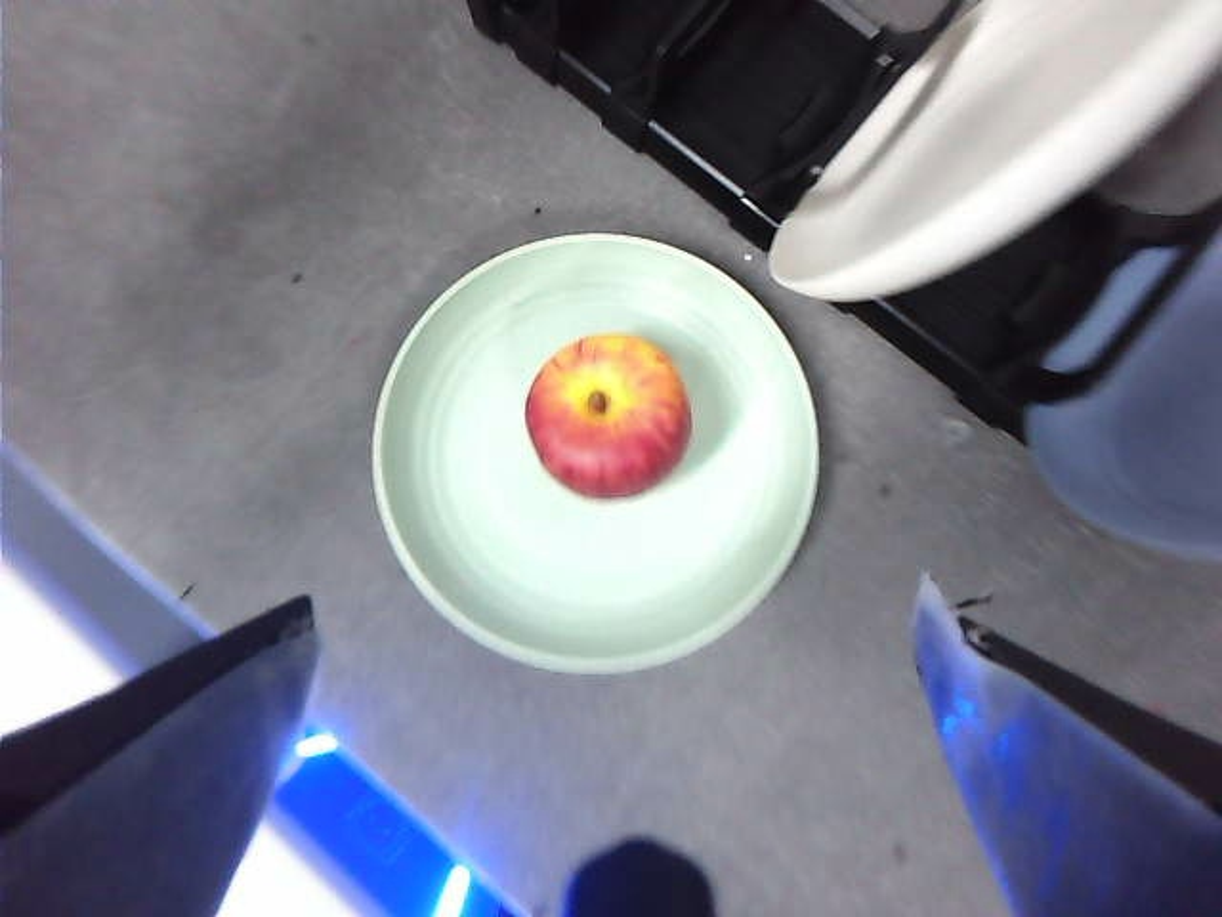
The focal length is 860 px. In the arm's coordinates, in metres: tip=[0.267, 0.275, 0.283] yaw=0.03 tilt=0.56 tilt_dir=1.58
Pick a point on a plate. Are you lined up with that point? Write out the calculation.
Plate: at (566, 581)
Spot straight below the gripper: (613, 619)
Offset right in the picture: about -0.021 m
Offset up in the picture: about 0.018 m
Picture right, in the arm's axes = (cos(yaw), sin(yaw)) = (cos(0.03), sin(0.03)) = (1.000, 0.030)
Picture up, in the arm's axes = (-sin(yaw), cos(yaw)) = (-0.030, 1.000)
Move = offset right * picture right + offset up * picture up = -0.021 * (1.000, 0.030) + 0.018 * (-0.030, 1.000) = (-0.022, 0.017) m
Target = tip + move = (0.267, 0.275) + (-0.022, 0.017) = (0.245, 0.292) m
Length of the move = sqrt((-0.022)^2 + 0.017^2) = 0.028 m
Lined up (within 0.02 m)? 0.028 >= 0.02, so no
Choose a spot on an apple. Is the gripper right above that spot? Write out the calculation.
Apple: at (608, 411)
Spot straight below the gripper: (613, 619)
Offset right in the picture: about -0.004 m
Offset up in the picture: about 0.081 m
Picture right, in the arm's axes = (cos(yaw), sin(yaw)) = (cos(0.03), sin(0.03)) = (1.000, 0.030)
Picture up, in the arm's axes = (-sin(yaw), cos(yaw)) = (-0.030, 1.000)
Move = offset right * picture right + offset up * picture up = -0.004 * (1.000, 0.030) + 0.081 * (-0.030, 1.000) = (-0.006, 0.081) m
Target = tip + move = (0.267, 0.275) + (-0.006, 0.081) = (0.261, 0.356) m
Length of the move = sqrt((-0.006)^2 + 0.081^2) = 0.081 m
Lined up (within 0.02 m)? 0.081 >= 0.02, so no
